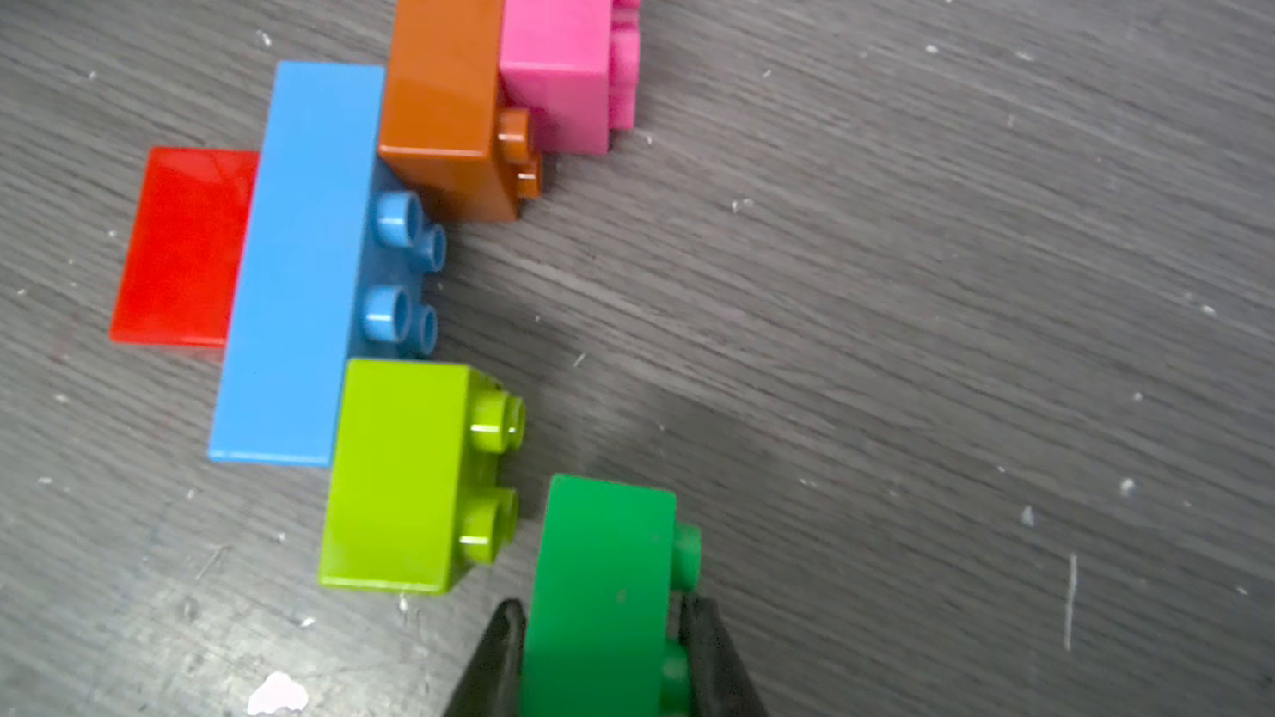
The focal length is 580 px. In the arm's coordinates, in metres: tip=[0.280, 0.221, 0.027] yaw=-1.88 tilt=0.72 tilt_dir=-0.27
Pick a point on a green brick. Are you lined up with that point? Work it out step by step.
Green brick: at (602, 554)
Spot straight below the gripper: (627, 627)
Error right in the image ≈ -0.003 m
Error up in the image ≈ 0.014 m
Image right, in the arm's axes = (cos(yaw), sin(yaw)) = (cos(-1.88), sin(-1.88)) = (-0.304, -0.953)
Image up, in the arm's axes = (-sin(yaw), cos(yaw)) = (0.953, -0.304)
Move = error right · image right + error up · image up = -0.003 · (-0.304, -0.953) + 0.014 · (0.953, -0.304) = (0.014, -0.001) m
Target = tip + move = (0.280, 0.221) + (0.014, -0.001) = (0.294, 0.220) m
Length of the move = √(0.014² + (-0.001)²) = 0.014 m
Lined up (within 0.02 m)? 0.014 < 0.02, so yes
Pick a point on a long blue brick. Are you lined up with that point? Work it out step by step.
Long blue brick: at (301, 260)
Spot straight below the gripper: (627, 627)
Error right in the image ≈ -0.050 m
Error up in the image ≈ 0.052 m
Image right, in the arm's axes = (cos(yaw), sin(yaw)) = (cos(-1.88), sin(-1.88)) = (-0.304, -0.953)
Image up, in the arm's axes = (-sin(yaw), cos(yaw)) = (0.953, -0.304)
Move = error right · image right + error up · image up = -0.050 · (-0.304, -0.953) + 0.052 · (0.953, -0.304) = (0.065, 0.032) m
Target = tip + move = (0.280, 0.221) + (0.065, 0.032) = (0.345, 0.253) m
Length of the move = √(0.065² + 0.032²) = 0.072 m
Lined up (within 0.02 m)? 0.072 ≥ 0.02, so no
